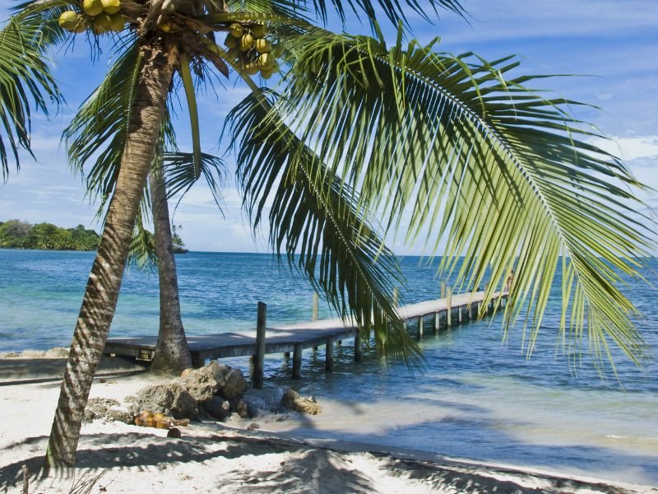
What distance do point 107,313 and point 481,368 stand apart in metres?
15.8

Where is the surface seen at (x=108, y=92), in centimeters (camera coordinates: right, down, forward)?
(-184, -128, 547)

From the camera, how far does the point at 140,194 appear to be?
4.15m

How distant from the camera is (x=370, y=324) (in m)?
5.43

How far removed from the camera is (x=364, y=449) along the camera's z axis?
768 centimetres

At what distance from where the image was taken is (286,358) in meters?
18.4

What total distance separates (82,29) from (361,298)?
287 cm

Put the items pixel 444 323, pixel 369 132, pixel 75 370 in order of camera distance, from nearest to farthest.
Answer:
1. pixel 369 132
2. pixel 75 370
3. pixel 444 323

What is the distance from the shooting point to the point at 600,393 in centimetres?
1516

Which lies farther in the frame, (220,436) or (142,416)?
(142,416)

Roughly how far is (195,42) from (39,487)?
293 cm

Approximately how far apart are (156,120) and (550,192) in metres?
2.49

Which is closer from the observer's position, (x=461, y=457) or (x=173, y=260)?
(x=461, y=457)

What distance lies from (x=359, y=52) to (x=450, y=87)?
59 cm

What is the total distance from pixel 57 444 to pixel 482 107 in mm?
3318

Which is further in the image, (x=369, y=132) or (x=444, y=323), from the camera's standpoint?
(x=444, y=323)

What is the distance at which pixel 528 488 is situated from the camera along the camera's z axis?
6.33m

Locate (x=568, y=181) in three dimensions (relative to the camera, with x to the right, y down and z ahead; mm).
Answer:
(1011, -276, 2770)

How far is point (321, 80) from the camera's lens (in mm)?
3305

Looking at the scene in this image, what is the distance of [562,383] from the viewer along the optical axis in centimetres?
1641

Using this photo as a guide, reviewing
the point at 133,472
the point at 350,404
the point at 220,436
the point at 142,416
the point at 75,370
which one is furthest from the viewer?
the point at 350,404

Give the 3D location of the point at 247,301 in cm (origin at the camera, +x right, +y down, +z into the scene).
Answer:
(-560, 378, 4541)

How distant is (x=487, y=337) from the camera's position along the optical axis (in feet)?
83.0
